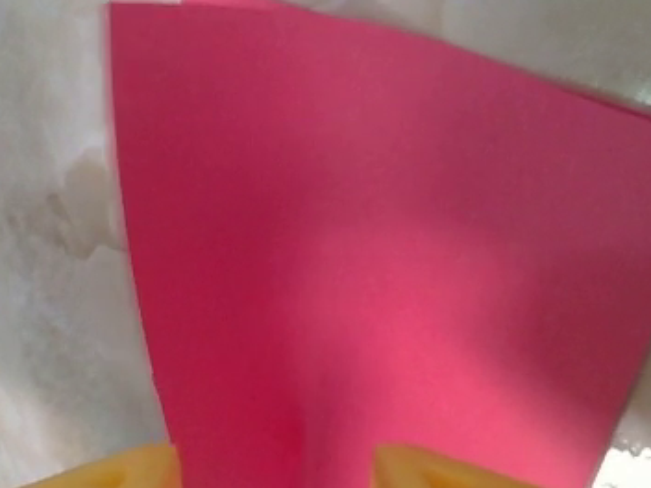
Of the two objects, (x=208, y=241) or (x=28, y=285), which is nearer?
(x=208, y=241)

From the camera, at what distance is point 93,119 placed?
18.0 centimetres

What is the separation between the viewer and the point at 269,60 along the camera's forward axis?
0.12 metres

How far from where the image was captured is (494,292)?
0.11 metres

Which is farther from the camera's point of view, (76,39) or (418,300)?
(76,39)

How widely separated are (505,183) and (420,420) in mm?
44

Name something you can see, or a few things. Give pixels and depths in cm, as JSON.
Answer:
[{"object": "sheet", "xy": [402, 289], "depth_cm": 11.9}]

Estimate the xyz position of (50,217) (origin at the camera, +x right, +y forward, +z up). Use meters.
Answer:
(-0.082, 0.211, 0.008)

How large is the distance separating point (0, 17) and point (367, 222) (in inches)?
5.73

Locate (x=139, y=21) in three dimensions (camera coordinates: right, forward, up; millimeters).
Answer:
(-37, 140, 44)

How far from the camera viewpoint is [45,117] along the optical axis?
0.20 meters

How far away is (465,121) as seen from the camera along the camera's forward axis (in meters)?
0.10

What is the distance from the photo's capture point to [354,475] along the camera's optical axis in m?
0.14

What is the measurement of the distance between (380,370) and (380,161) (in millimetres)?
36

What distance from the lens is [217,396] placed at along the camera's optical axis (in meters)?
0.15

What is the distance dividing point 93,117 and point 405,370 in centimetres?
10.6

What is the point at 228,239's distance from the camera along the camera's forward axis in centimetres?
14.0

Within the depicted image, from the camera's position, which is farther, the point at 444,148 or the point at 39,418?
the point at 39,418
